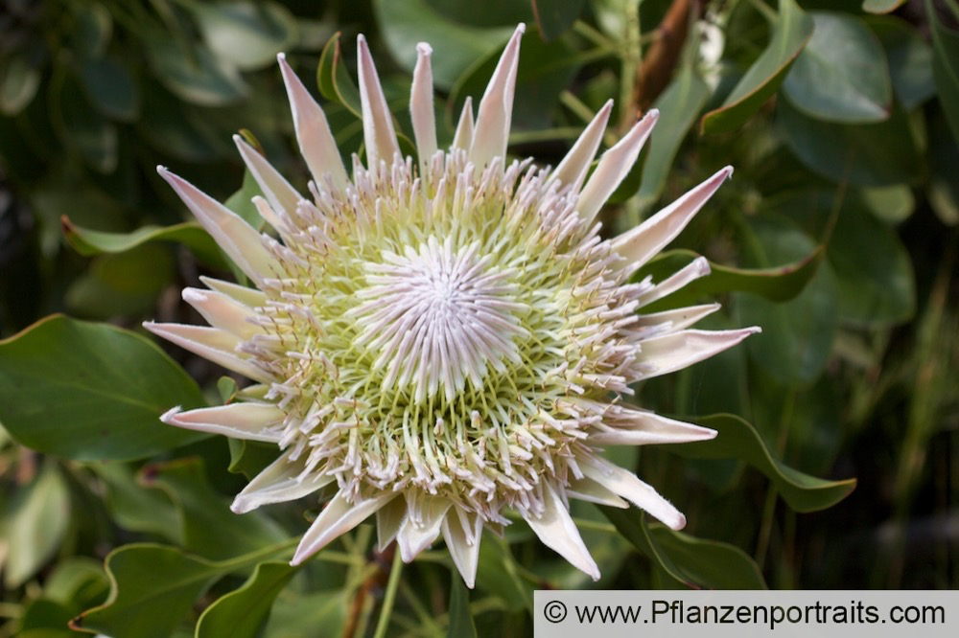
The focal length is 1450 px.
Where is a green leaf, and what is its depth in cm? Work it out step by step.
Location: (732, 279)
Edges: (636, 279), (814, 275)
Apparent size = √((814 − 636)² + (279 − 275)²) = 178 px
True size ≈ 6.0 cm
Depth = focal length × true size / apparent size = 1450 × 6.0 / 178 = 48.9 cm
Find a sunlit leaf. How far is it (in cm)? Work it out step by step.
Location: (840, 73)
Edges: (823, 11), (855, 123)
Apparent size = √((855 − 823)² + (123 − 11)²) = 116 px
True size ≈ 4.2 cm
Depth = focal length × true size / apparent size = 1450 × 4.2 / 116 = 52.5 cm
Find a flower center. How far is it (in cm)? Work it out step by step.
Location: (439, 318)
Edges: (357, 320), (526, 312)
Apparent size = √((526 − 357)² + (320 − 312)²) = 169 px
True size ≈ 5.3 cm
Depth = focal length × true size / apparent size = 1450 × 5.3 / 169 = 45.5 cm
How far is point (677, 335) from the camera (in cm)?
44.6
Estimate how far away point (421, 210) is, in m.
0.469
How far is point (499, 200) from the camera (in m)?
0.466
